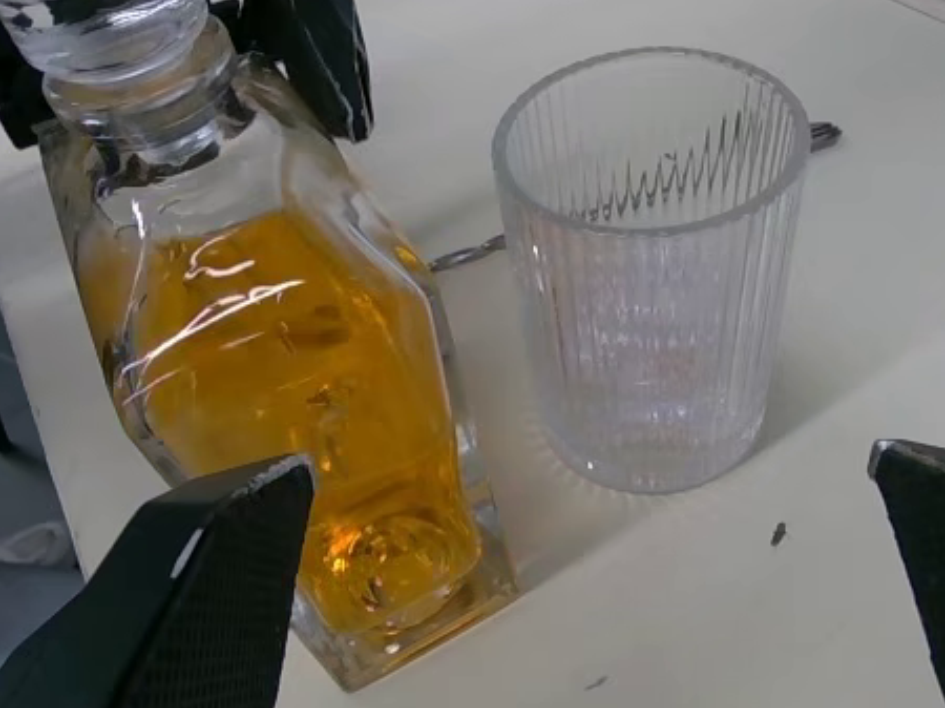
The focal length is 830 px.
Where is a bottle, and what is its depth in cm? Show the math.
Pixel: (267, 322)
Endpoints: (101, 358), (371, 203)
Size in pixels = sqrt((371 - 101)**2 + (358 - 203)**2) = 311 px
Physical size ~ 5.2 cm
Depth = focal length * physical size / size in pixels = 830 * 5.2 / 311 = 13.9 cm
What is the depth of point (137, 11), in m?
0.113
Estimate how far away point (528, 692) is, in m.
0.199
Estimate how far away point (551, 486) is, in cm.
23.6
